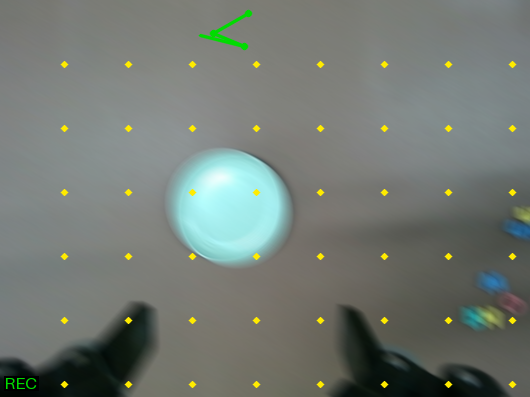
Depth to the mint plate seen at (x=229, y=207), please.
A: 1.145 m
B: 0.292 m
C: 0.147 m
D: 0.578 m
D
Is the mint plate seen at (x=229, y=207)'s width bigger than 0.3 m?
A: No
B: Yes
A
